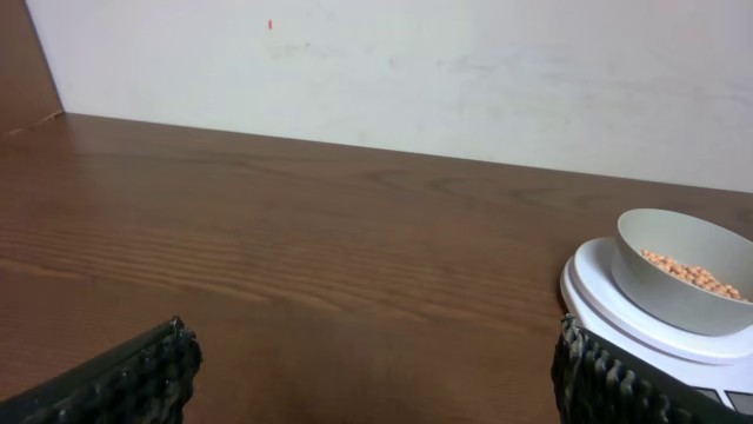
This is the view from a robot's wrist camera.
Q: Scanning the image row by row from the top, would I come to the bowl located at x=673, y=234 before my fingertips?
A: yes
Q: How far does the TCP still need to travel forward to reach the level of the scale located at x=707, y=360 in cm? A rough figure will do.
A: 13 centimetres
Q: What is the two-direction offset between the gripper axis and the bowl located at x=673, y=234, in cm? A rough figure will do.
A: right 27 centimetres, then down 10 centimetres
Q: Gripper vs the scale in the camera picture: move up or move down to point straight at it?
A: down
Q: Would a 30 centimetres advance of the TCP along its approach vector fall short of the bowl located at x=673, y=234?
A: no
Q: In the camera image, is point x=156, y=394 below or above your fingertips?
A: below
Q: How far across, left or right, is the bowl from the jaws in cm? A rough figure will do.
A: right 27 centimetres
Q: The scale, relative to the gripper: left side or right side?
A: right
